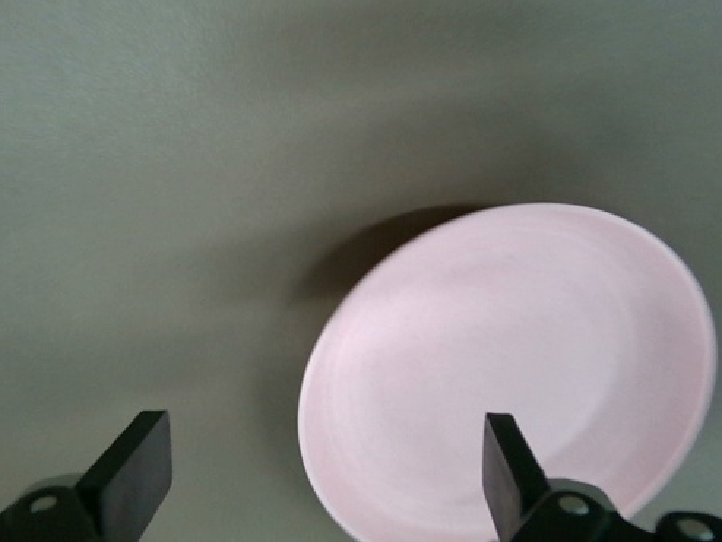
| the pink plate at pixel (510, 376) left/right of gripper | right |
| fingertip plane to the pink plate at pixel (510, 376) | 12 centimetres |
